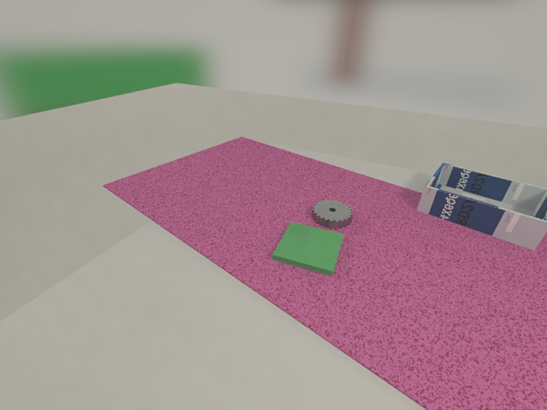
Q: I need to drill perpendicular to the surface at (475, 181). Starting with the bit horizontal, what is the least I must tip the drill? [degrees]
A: 0 degrees
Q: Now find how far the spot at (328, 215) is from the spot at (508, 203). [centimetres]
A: 20.8 centimeters
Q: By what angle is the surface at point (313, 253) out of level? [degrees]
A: 0 degrees
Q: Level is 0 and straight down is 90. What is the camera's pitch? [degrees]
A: 32 degrees
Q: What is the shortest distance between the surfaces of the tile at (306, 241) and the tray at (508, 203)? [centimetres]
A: 10.2 centimeters
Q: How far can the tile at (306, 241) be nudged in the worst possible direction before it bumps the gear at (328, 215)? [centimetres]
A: 1.0 centimeters
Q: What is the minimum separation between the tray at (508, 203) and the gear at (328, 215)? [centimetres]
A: 7.5 centimeters
